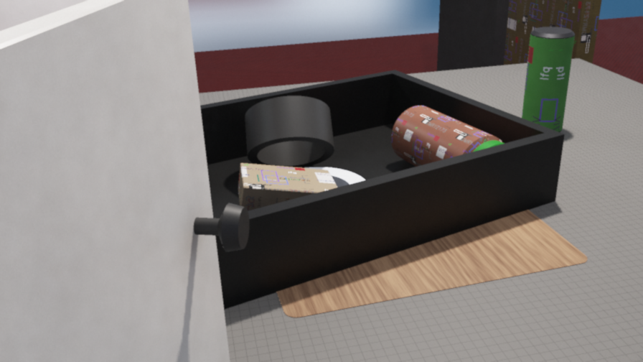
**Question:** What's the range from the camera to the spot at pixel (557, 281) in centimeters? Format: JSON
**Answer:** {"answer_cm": 53.7}

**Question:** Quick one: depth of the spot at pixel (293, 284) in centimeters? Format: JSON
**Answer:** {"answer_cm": 54.2}

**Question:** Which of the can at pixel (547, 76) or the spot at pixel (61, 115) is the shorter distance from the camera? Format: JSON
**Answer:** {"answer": "spot at pixel (61, 115)"}

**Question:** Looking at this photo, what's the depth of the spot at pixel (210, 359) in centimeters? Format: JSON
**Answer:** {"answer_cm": 39.9}

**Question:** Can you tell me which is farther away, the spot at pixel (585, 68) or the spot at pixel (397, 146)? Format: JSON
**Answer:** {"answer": "spot at pixel (585, 68)"}

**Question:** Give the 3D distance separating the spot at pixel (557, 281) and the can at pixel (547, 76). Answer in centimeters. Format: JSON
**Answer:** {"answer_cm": 35.5}

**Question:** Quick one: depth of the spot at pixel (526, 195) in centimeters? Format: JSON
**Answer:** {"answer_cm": 64.6}

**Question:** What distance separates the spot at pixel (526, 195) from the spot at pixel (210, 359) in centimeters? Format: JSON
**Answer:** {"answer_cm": 38.3}

